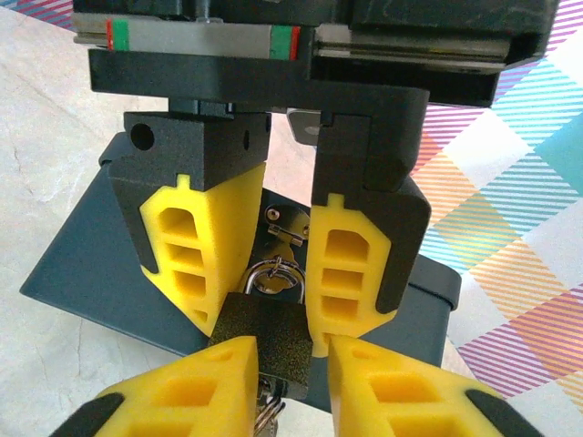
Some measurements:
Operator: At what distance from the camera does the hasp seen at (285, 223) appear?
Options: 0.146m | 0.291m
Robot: 0.146m
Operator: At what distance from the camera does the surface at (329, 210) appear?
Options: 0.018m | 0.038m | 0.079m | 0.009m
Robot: 0.079m
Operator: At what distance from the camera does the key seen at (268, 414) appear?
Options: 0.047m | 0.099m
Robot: 0.099m
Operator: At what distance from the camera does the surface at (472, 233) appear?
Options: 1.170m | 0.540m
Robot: 0.540m
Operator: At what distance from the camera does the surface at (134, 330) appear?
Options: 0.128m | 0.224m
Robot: 0.128m
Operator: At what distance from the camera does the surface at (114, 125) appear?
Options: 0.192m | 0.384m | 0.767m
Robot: 0.384m
